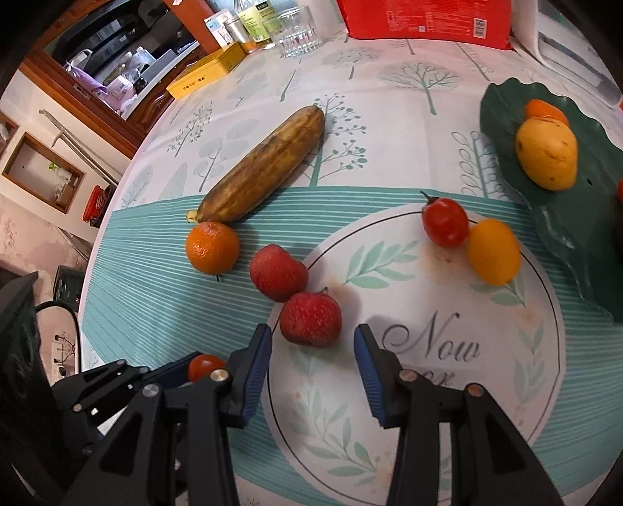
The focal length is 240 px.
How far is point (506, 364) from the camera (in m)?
0.09
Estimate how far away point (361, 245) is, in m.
0.15
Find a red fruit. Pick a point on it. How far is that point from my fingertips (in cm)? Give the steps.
Where the fingertips would meet: at (314, 333), depth ≈ 12.9 cm
Red fruit: at (280, 276), depth ≈ 12.7 cm
Forward = object depth − fingertip depth = 12.7 − 12.9 = -0.2 cm
Right of the fingertips ≈ -1.9 cm
Down from the fingertips ≈ -3.2 cm
Distance = √(forward² + right² + down²) = √((-0.2)² + (-1.9)² + (-3.2)²) = 3.7 cm
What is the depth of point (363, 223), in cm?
15.1
